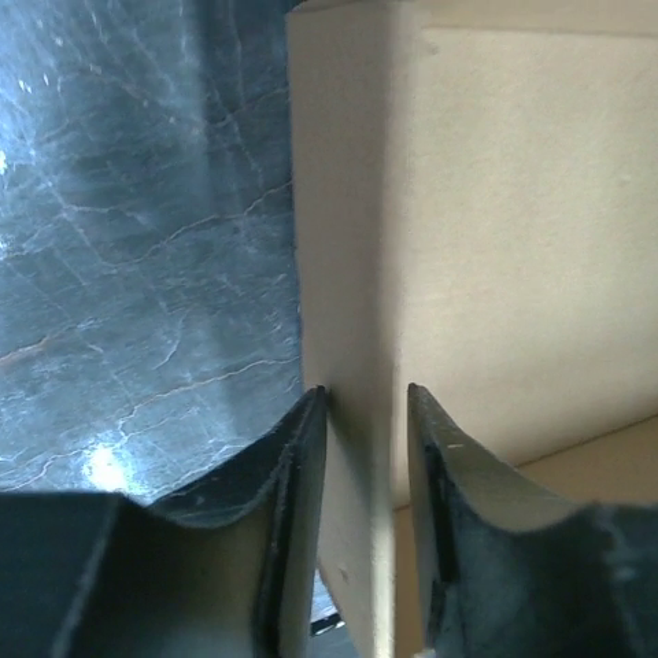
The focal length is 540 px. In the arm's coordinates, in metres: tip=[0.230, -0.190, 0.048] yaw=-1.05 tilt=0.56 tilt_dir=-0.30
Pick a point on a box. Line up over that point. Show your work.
Box: at (549, 188)
Spot straight below the gripper: (366, 398)
Error right in the picture ≈ 0.083 m
Error up in the picture ≈ 0.041 m
Picture right, in the arm's axes = (cos(yaw), sin(yaw)) = (cos(-1.05), sin(-1.05)) = (0.498, -0.867)
Picture up, in the arm's axes = (-sin(yaw), cos(yaw)) = (0.867, 0.498)
Move = error right · picture right + error up · picture up = 0.083 · (0.498, -0.867) + 0.041 · (0.867, 0.498) = (0.077, -0.052) m
Target = tip + move = (0.230, -0.190) + (0.077, -0.052) = (0.307, -0.242) m
Length of the move = √(0.077² + (-0.052)²) = 0.093 m
Already lined up (within 0.02 m)? 0.093 ≥ 0.02, so no
